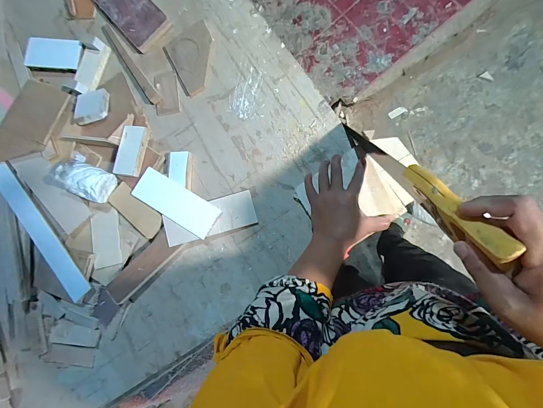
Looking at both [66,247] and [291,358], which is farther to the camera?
[66,247]

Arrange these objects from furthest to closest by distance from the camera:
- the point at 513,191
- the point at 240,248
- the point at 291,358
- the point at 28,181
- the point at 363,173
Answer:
the point at 513,191 → the point at 28,181 → the point at 240,248 → the point at 363,173 → the point at 291,358

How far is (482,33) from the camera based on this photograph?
1080 millimetres

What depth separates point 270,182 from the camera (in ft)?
1.737

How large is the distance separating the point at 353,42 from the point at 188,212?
0.972 m

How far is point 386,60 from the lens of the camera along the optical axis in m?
1.056

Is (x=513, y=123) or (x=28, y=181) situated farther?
(x=513, y=123)

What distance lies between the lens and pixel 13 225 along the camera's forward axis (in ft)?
1.902

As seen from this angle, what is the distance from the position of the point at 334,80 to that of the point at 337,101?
80 millimetres

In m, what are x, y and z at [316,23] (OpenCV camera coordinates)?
(0.182, -0.721, 1.125)

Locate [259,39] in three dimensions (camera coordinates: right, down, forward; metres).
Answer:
(-0.025, -0.326, 0.558)

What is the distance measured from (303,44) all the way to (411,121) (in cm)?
53.7

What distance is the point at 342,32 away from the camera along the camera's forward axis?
110.0 cm

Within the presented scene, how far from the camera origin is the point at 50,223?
576mm

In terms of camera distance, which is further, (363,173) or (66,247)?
(66,247)

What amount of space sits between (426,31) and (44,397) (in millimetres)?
1524

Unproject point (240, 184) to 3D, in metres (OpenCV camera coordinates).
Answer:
(-0.059, -0.038, 0.541)

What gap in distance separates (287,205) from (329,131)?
6.17 inches

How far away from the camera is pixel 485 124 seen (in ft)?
3.511

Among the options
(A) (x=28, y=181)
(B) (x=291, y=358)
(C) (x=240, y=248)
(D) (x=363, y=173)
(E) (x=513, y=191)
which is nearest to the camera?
(B) (x=291, y=358)

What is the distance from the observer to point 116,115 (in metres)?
0.582

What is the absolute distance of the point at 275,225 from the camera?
519mm

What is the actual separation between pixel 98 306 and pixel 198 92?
474mm
